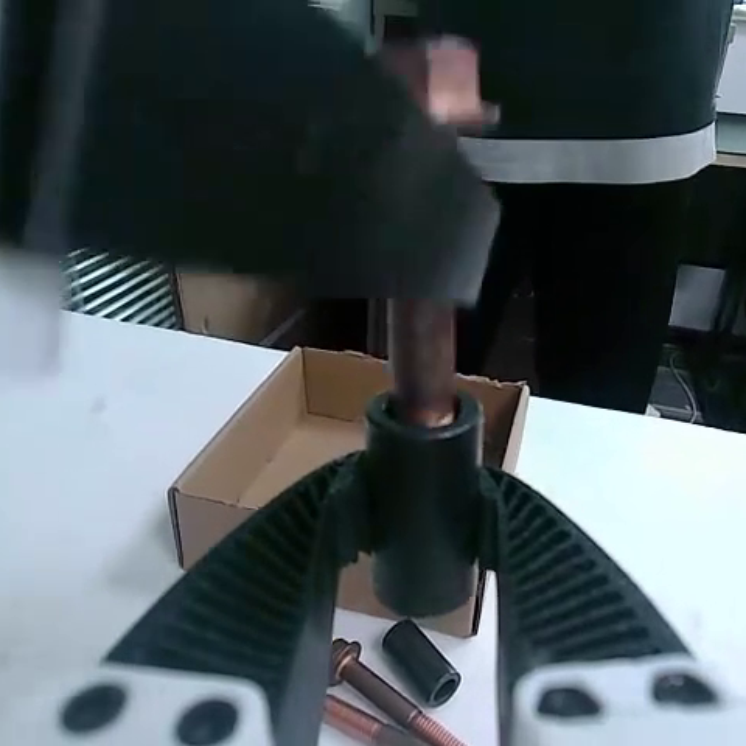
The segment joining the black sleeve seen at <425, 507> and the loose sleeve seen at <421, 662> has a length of 19.8 centimetres.
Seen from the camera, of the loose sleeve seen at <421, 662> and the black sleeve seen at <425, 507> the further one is the loose sleeve.
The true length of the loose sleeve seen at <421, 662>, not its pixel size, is 3.7 centimetres.
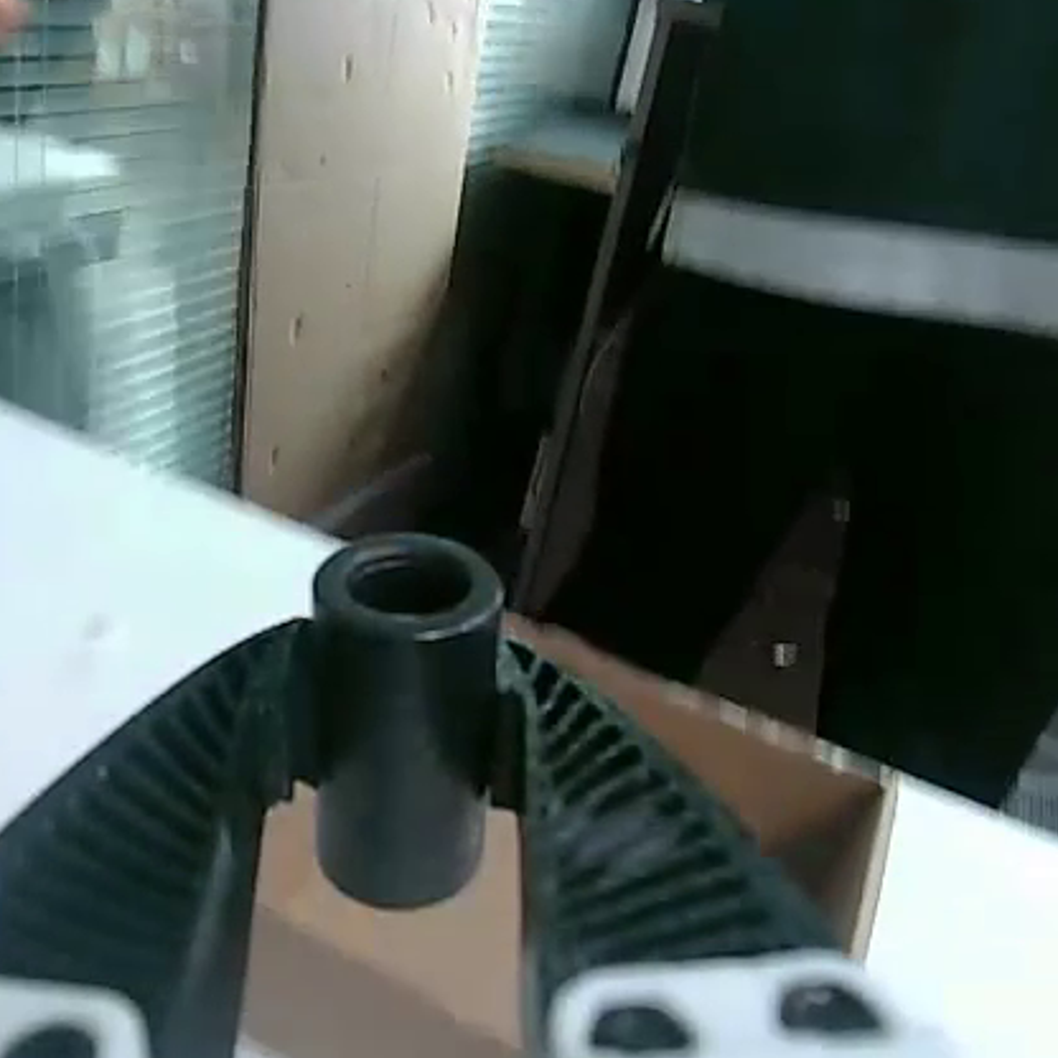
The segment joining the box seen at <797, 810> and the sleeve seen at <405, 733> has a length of 28.1 centimetres.
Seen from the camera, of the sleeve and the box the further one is the box.
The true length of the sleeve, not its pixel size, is 4.3 centimetres.
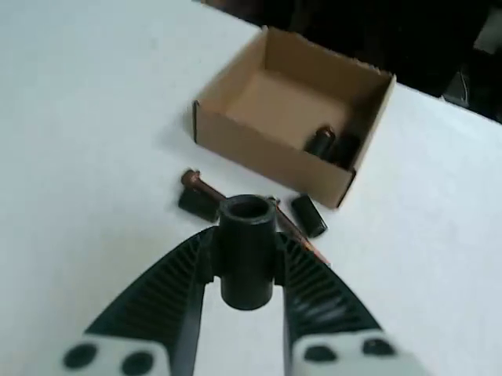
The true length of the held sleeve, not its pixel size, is 4.5 centimetres.
